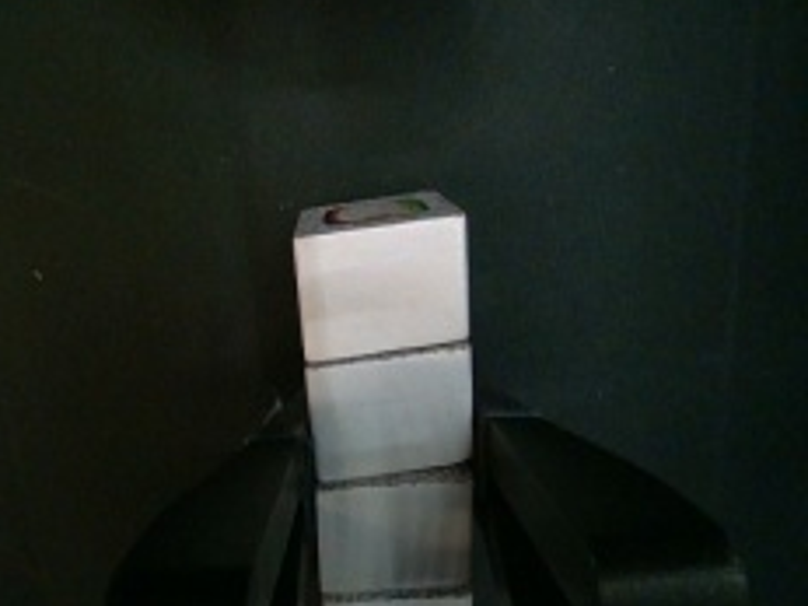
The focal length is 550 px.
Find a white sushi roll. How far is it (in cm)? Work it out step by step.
Location: (383, 338)
Opposite edges: (298, 287), (465, 264)
Size in pixels = √((465 − 298)² + (287 − 264)²) = 169 px
Real size ≈ 3.6 cm
Distance from the camera = focal length × real size ÷ size in pixels = 550 × 3.6 ÷ 169 = 11.7 cm
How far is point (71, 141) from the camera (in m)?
0.150
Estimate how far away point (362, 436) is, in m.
0.124
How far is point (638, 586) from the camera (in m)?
0.071
